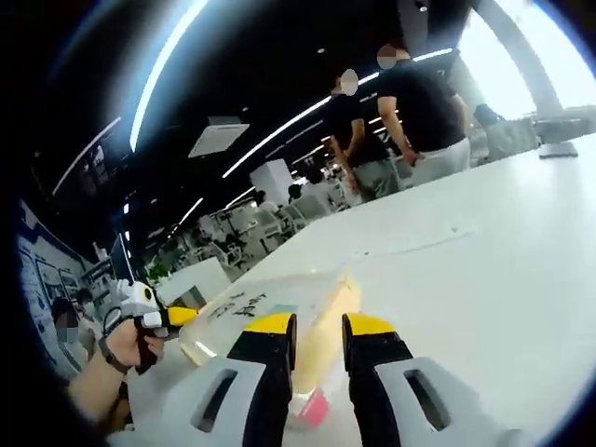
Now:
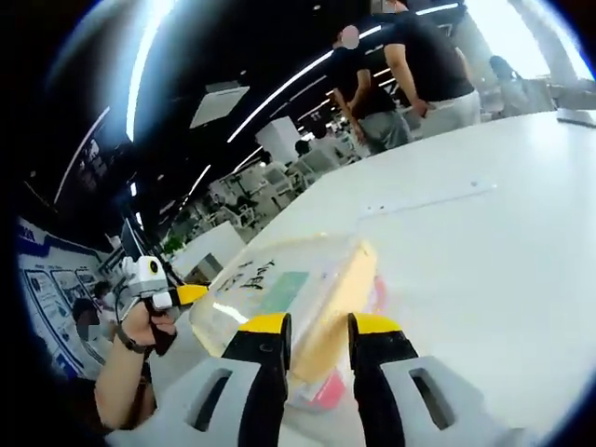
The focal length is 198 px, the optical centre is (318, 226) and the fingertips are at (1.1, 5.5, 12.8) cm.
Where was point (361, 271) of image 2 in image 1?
[346, 303]
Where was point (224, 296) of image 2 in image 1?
[216, 321]
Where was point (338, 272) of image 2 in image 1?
[325, 304]
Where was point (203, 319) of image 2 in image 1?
[194, 340]
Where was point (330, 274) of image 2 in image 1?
[318, 305]
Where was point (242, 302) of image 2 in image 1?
[234, 327]
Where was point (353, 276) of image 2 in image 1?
[339, 307]
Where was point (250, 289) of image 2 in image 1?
[243, 316]
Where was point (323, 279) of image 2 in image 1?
[312, 310]
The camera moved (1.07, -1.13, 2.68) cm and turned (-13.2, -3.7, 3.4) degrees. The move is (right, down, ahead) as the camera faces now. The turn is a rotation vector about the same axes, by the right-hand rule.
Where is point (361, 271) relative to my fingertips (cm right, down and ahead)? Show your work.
Match in image 1: (346, 303)
Lens distortion: too large to triangulate
Depth by eye ≈ 15.4 cm
Right of the camera ≈ 3.5 cm
Down from the camera ≈ 3.6 cm
From the fingertips = (right, down, depth) − fingertips = (3.5, 3.6, 15.4) − (1.1, 5.5, 12.8) = (2.4, -1.9, 2.6) cm
Would closing now pinch that exact spot? no
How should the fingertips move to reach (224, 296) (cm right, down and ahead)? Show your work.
Match in image 1: (216, 321)
Lens distortion: too large to triangulate
Depth by eye ≈ 21.1 cm
Right of the camera ≈ -11.4 cm
Down from the camera ≈ 8.6 cm
From the fingertips = (right, down, depth) − fingertips = (-11.4, 8.6, 21.1) − (1.1, 5.5, 12.8) = (-12.5, 3.1, 8.3) cm
Would closing now pinch that exact spot? no
